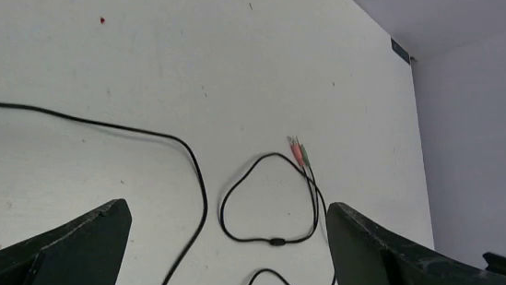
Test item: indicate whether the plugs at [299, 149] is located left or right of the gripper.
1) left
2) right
2) right
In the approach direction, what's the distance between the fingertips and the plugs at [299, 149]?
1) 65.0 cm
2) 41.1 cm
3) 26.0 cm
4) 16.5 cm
3) 26.0 cm
